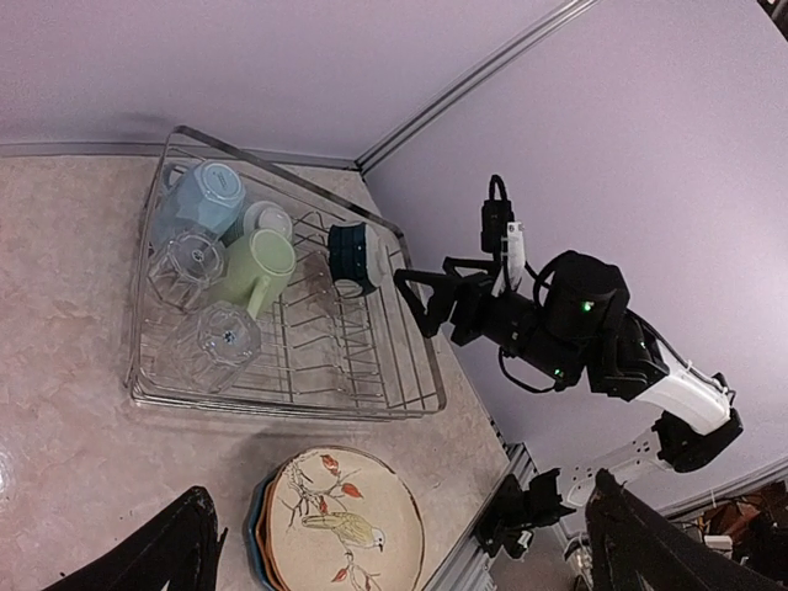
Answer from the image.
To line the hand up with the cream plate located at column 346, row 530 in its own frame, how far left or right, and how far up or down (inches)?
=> You'd move 2.0 in left and 12.6 in down.
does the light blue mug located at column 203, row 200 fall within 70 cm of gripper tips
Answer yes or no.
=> yes
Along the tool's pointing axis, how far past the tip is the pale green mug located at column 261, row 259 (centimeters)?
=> 33.0 cm in the pointing direction.
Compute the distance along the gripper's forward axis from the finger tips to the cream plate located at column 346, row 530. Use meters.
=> Close to 0.204 m.
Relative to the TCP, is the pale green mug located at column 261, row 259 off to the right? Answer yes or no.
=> no
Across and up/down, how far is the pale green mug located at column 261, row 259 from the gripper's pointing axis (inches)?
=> You'd move 5.2 in left and 2.5 in down.
